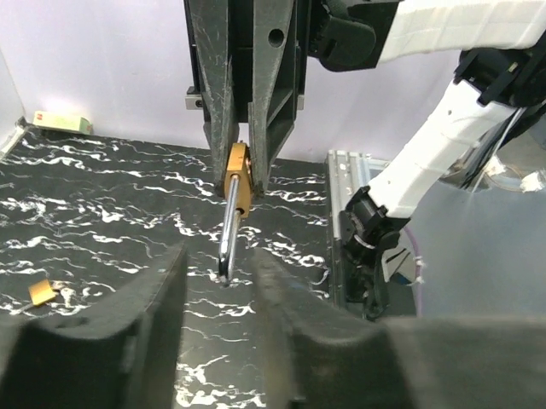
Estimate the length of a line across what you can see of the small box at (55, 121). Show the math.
Physical span ≈ 13.5 cm
Endpoints: (34, 118), (92, 126)
Span in pixels = sqrt((92 - 34)^2 + (126 - 118)^2) = 59 px
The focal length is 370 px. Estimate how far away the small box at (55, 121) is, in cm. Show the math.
Depth = focal length * physical span / span in pixels = 370 * 13.5 / 59 = 84.7 cm
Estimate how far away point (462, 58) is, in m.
0.440
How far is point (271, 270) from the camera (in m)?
0.112
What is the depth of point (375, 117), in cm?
78.2
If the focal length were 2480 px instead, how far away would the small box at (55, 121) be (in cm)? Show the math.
Depth = focal length * physical span / span in pixels = 2480 * 13.5 / 59 = 567.5 cm
